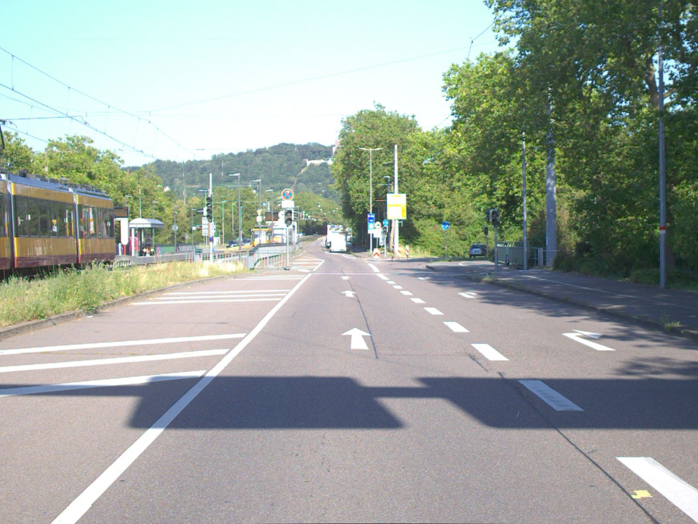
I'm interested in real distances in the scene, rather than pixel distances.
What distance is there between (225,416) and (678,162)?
34.1 meters

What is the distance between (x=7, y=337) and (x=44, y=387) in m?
6.61

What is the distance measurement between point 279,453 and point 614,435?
9.41ft

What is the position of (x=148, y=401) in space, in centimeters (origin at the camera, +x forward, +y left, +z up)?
(1397, 186, -129)

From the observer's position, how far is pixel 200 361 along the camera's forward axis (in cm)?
1878

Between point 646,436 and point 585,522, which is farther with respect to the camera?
point 646,436

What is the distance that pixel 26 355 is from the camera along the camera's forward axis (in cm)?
1920

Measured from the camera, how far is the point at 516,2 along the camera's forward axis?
57317 mm

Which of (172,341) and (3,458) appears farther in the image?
(172,341)

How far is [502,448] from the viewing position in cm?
1100

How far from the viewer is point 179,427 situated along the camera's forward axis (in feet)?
39.7

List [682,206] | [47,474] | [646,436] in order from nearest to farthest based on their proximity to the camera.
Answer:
[47,474] < [646,436] < [682,206]

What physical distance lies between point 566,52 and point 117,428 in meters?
34.9

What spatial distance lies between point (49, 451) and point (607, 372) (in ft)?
29.9

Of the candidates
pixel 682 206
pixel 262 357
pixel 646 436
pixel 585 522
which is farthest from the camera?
pixel 682 206

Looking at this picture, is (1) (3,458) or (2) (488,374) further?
(2) (488,374)

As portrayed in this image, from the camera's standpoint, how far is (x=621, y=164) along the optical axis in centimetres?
5468

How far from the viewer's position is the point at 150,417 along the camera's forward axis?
1263 cm

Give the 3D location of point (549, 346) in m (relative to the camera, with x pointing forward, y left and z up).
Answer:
(22.28, -3.00, -1.25)

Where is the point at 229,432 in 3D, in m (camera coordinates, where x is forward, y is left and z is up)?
(11.83, 0.95, -1.34)

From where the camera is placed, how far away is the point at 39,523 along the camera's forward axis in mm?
7869

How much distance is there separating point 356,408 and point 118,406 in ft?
7.06

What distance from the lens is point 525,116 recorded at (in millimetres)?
54272
